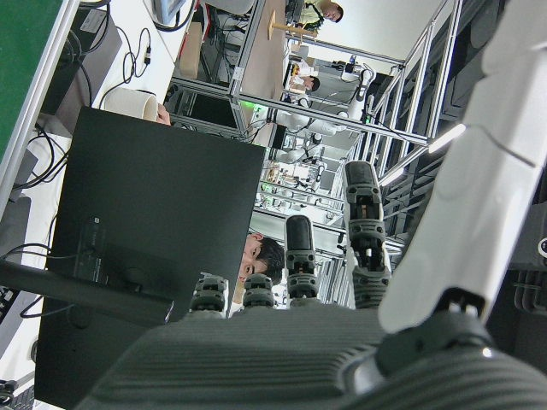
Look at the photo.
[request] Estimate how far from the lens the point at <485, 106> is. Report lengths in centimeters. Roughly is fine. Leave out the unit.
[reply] 8
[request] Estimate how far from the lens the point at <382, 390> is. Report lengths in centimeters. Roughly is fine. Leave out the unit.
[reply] 7
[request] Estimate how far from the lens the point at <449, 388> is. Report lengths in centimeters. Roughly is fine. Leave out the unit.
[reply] 7
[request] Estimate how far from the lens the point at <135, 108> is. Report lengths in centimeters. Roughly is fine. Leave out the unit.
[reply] 90
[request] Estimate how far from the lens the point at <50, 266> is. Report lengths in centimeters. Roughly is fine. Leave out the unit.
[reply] 66
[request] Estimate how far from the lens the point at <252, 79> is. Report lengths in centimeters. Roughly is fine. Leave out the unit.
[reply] 261
